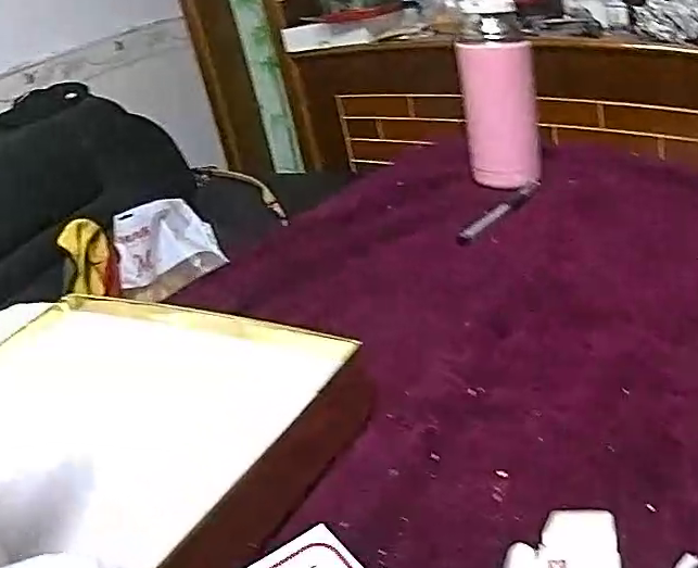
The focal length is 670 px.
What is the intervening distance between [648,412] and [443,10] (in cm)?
118.0

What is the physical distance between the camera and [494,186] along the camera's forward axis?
0.63 meters

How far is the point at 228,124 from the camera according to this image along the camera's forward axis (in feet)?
5.65

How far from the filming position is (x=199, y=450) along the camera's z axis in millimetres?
316

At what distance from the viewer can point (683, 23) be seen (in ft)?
3.35

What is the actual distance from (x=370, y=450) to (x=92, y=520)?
5.46 inches

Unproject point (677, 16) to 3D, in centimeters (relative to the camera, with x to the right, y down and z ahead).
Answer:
(57.6, -51.6, 102.3)

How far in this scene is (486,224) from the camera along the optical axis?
21.36 inches

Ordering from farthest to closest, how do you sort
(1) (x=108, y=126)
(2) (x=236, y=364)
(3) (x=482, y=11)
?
(1) (x=108, y=126), (3) (x=482, y=11), (2) (x=236, y=364)

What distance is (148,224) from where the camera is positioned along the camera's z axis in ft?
3.93

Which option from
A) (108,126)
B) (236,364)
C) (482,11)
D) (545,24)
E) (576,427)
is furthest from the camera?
(108,126)

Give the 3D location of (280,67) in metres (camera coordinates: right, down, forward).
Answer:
(-0.146, -0.525, 1.536)

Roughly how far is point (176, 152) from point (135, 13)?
1.607ft

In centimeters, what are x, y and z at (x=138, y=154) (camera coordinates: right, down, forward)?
(-46.6, -31.7, 147.2)

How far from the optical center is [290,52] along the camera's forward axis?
1491mm

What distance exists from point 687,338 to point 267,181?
1.25 metres

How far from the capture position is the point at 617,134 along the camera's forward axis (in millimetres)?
1134

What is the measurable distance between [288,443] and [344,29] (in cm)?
126.0

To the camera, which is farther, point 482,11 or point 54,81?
point 54,81

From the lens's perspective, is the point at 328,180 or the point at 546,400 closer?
the point at 546,400

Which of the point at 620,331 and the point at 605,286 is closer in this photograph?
the point at 620,331

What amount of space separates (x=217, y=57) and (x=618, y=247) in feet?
4.58

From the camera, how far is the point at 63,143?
1334 mm
